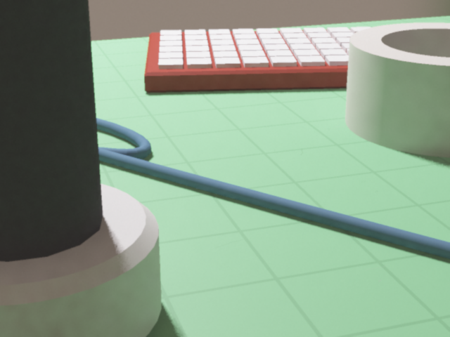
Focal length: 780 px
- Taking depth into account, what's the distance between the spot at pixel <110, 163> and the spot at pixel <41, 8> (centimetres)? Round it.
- 19 centimetres.
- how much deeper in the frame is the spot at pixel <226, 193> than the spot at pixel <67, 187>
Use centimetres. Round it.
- 13 centimetres.
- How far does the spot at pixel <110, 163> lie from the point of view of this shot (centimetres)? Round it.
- 40 centimetres.
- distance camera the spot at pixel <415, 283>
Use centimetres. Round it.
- 28 centimetres.
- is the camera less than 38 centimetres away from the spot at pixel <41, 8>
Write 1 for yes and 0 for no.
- 1
